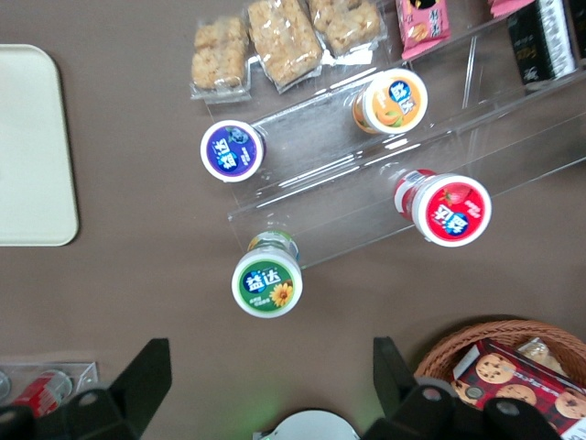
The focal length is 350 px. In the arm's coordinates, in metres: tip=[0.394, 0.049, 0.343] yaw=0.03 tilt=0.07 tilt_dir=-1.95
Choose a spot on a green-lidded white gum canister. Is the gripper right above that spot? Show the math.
Green-lidded white gum canister: pixel (266, 284)
Going straight down, the gripper lands at: (289, 259)
Offset right in the image ~ -0.018 m
Offset up in the image ~ -0.019 m
Image right, in the arm's axes = (cos(yaw), sin(yaw)) = (cos(0.03), sin(0.03)) = (1.000, 0.030)
Image up, in the arm's axes = (-sin(yaw), cos(yaw)) = (-0.030, 1.000)
Move = offset right * image right + offset up * image up = -0.018 * (1.000, 0.030) + (-0.019) * (-0.030, 1.000) = (-0.017, -0.020) m
Target = tip + move = (0.394, 0.049) + (-0.017, -0.020) = (0.377, 0.029) m
Distance to move = sqrt((-0.017)**2 + (-0.020)**2) = 0.026 m
Lined up (within 0.02 m)? 0.026 >= 0.02, so no
